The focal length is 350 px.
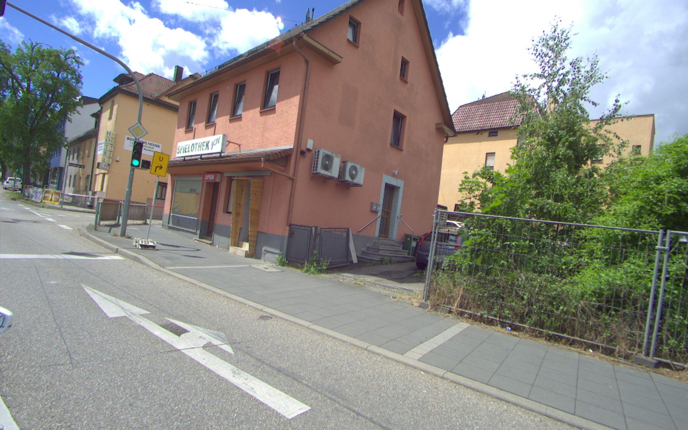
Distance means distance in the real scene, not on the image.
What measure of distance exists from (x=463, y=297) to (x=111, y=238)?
1064cm

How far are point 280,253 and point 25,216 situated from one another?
1377 cm

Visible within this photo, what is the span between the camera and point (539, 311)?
19.9 feet

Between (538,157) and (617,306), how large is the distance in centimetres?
366

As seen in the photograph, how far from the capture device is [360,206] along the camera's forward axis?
42.5 ft

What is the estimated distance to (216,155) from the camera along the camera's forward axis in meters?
14.1

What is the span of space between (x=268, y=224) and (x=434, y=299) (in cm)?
597

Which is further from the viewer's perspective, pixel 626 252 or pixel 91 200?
pixel 91 200

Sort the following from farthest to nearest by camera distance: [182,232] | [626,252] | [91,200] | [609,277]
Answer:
1. [91,200]
2. [182,232]
3. [626,252]
4. [609,277]

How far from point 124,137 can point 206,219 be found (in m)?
16.3

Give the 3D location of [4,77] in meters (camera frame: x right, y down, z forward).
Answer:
(-28.41, -11.75, 29.47)

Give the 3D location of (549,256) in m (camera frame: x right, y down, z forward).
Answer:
(4.59, 0.69, 7.97)

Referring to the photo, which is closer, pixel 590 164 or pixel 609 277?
pixel 609 277

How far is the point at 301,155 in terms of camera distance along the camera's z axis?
10852 mm

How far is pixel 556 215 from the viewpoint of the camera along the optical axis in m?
7.78

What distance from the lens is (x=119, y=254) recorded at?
9134 mm

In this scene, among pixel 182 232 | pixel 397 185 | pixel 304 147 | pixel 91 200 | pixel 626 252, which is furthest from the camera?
pixel 91 200

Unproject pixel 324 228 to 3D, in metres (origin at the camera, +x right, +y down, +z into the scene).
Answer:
(-0.60, 0.10, 10.28)

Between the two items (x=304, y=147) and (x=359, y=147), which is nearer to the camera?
(x=304, y=147)

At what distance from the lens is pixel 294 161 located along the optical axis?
34.9 ft

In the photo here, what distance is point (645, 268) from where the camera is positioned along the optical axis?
5.70 meters

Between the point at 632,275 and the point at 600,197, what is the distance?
247 centimetres

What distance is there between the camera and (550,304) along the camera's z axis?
6073 millimetres
